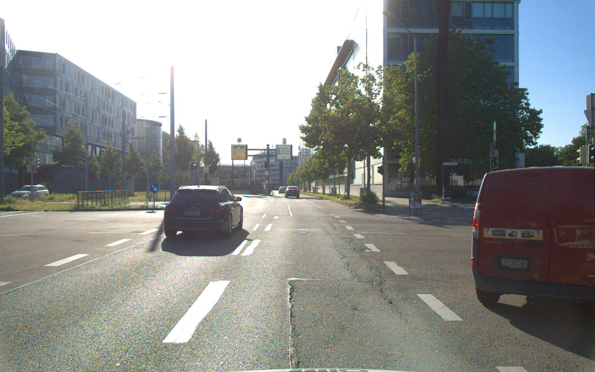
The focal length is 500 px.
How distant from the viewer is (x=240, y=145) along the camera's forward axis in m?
79.1

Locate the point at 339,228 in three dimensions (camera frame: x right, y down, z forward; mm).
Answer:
(1331, 1559, 18149)

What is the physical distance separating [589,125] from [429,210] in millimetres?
14546

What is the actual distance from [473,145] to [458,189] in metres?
4.69

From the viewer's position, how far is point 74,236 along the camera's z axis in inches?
562

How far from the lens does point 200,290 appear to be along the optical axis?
24.2ft

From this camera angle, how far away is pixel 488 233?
6.07 m

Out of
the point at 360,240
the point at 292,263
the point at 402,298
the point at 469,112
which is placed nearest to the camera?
the point at 402,298

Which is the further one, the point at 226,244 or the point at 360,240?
the point at 360,240

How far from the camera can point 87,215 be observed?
75.3ft

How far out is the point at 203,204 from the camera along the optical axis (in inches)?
505

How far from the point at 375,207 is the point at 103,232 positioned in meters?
22.4

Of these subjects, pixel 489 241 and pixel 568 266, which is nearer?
pixel 568 266

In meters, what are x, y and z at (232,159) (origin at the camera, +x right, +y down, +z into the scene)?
(-10.92, -3.47, 78.79)

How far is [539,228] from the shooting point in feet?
17.3

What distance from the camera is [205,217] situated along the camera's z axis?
1286 centimetres

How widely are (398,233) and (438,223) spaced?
5.46 metres

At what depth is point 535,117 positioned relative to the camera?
47.7 meters

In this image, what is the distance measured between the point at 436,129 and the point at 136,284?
4150cm

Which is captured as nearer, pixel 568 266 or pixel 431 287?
pixel 568 266

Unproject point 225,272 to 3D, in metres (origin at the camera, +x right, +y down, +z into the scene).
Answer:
(-1.34, 1.49, 8.73)

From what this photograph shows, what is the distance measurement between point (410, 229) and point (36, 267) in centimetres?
1212

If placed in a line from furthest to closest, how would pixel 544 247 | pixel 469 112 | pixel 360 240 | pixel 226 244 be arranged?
pixel 469 112
pixel 360 240
pixel 226 244
pixel 544 247
